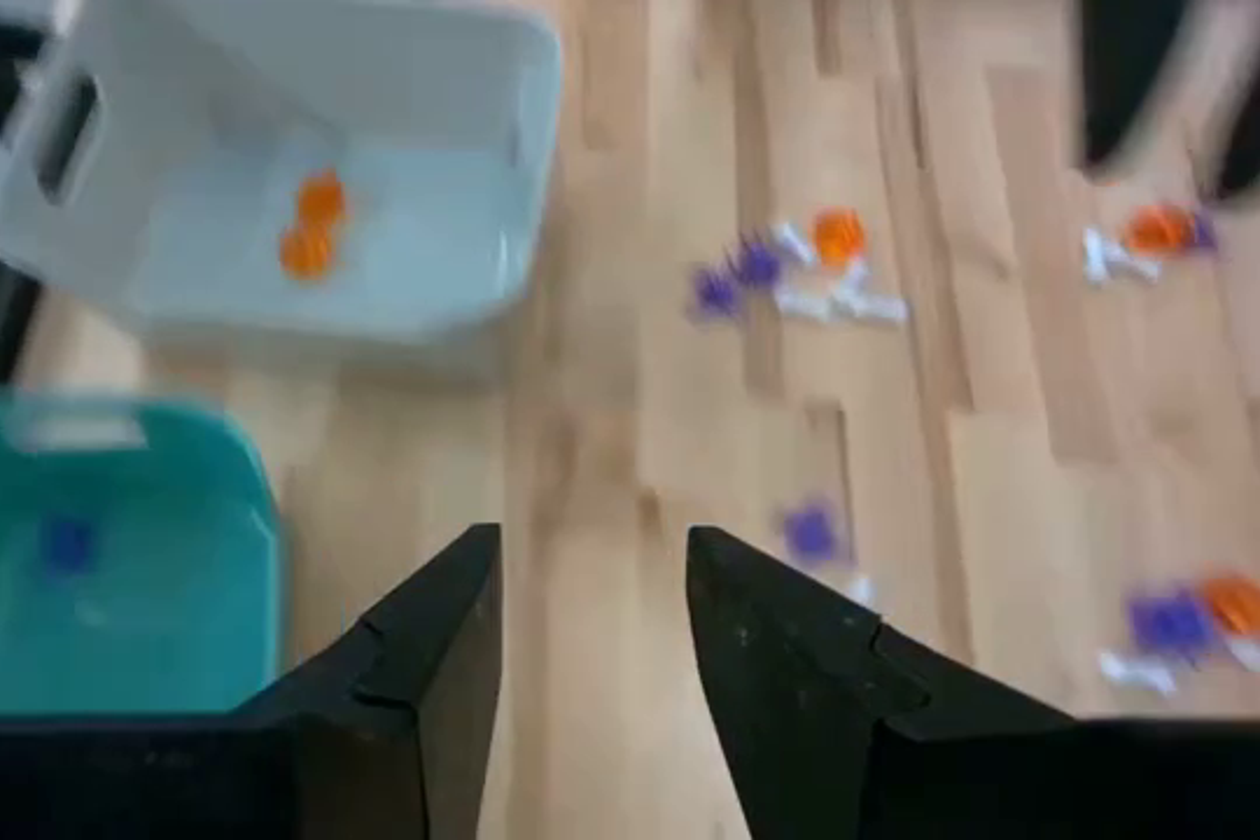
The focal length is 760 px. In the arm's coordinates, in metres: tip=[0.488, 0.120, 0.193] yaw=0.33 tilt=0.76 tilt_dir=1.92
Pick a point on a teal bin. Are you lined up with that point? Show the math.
Teal bin: at (26, 549)
Where the gripper would land if lowered straight down: (567, 679)
Offset right in the image ≈ -0.211 m
Offset up in the image ≈ 0.047 m
Image right, in the arm's axes = (cos(yaw), sin(yaw)) = (cos(0.33), sin(0.33)) = (0.946, 0.324)
Image up, in the arm's axes = (-sin(yaw), cos(yaw)) = (-0.324, 0.946)
Move = offset right × image right + offset up × image up = -0.211 × (0.946, 0.324) + 0.047 × (-0.324, 0.946) = (-0.215, -0.024) m
New position = tip + move = (0.488, 0.120) + (-0.215, -0.024) = (0.273, 0.096) m
Length of the move = √((-0.215)² + (-0.024)²) = 0.216 m
Lined up (within 0.02 m)? 0.216 ≥ 0.02, so no
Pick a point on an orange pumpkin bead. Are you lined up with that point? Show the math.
Orange pumpkin bead: at (836, 225)
Where the gripper would land if lowered straight down: (567, 679)
Offset right in the image ≈ 0.130 m
Offset up in the image ≈ 0.201 m
Image right, in the arm's axes = (cos(yaw), sin(yaw)) = (cos(0.33), sin(0.33)) = (0.946, 0.324)
Image up, in the arm's axes = (-sin(yaw), cos(yaw)) = (-0.324, 0.946)
Move = offset right × image right + offset up × image up = 0.130 × (0.946, 0.324) + 0.201 × (-0.324, 0.946) = (0.058, 0.232) m
New position = tip + move = (0.488, 0.120) + (0.058, 0.232) = (0.546, 0.352) m
Length of the move = √(0.058² + 0.232²) = 0.239 m
Lined up (within 0.02 m)? 0.239 ≥ 0.02, so no
